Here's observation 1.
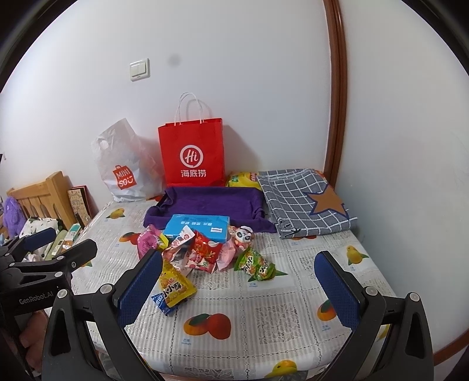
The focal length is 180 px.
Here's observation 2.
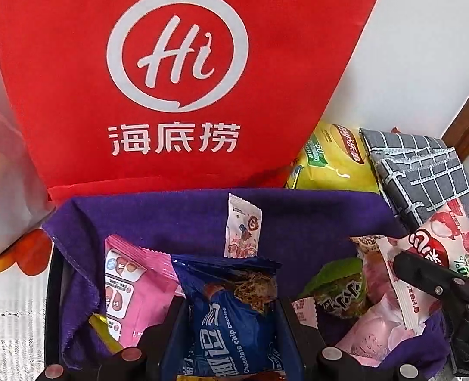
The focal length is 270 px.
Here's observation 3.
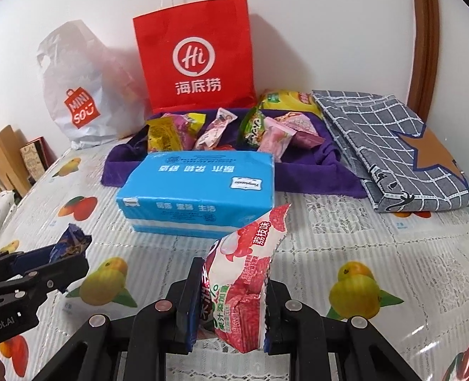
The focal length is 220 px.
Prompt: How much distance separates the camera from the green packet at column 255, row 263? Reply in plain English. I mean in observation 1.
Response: I'd estimate 34.0 centimetres.

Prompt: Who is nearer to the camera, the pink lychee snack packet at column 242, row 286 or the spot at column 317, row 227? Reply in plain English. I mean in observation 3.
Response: The nearer one is the pink lychee snack packet at column 242, row 286.

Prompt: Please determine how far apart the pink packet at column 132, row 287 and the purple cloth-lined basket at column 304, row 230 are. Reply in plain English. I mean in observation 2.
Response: It comes to 17.5 centimetres.

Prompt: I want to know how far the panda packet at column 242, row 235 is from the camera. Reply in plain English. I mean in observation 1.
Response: Maybe 38.8 centimetres.

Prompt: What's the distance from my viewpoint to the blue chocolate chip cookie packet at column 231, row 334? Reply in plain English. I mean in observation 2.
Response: About 9.3 centimetres.

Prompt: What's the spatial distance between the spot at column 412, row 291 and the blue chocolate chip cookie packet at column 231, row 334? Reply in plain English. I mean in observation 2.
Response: Best guess: 13.7 centimetres.

